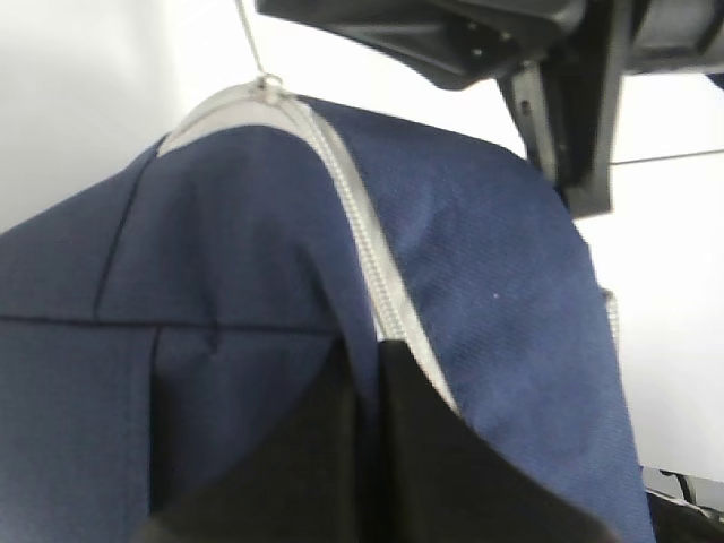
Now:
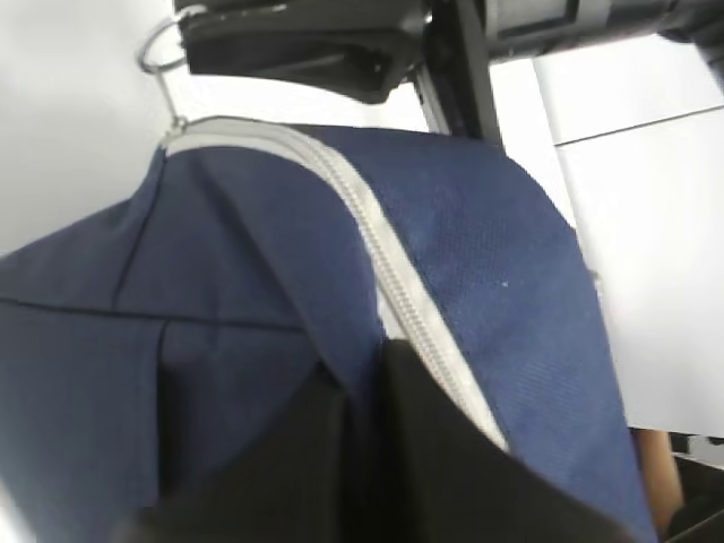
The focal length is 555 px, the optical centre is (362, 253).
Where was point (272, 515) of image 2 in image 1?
on the gripper
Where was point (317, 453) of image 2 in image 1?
on the gripper
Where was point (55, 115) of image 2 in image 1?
[58, 91]
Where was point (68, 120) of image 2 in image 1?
[71, 97]
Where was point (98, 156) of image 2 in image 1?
[102, 140]
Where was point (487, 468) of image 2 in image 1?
on the gripper
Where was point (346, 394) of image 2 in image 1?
on the gripper
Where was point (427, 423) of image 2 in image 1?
on the gripper
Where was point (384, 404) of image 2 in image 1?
on the gripper
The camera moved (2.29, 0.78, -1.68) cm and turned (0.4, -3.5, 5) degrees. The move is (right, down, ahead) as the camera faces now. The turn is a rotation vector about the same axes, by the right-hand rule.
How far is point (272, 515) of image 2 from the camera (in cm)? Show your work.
Same point in image 1: it moves with the camera, so can't triangulate
Estimated depth: about 5.8 cm
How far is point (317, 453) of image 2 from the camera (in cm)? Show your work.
Same point in image 1: it moves with the camera, so can't triangulate
Estimated depth: about 7.4 cm
